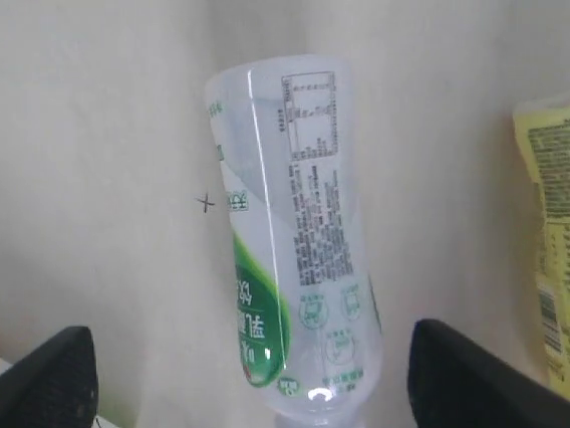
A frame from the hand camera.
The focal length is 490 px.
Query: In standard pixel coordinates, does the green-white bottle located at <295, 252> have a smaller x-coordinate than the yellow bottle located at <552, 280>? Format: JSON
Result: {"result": "yes"}
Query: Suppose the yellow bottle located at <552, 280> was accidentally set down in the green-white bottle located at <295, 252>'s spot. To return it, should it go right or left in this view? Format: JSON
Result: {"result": "right"}
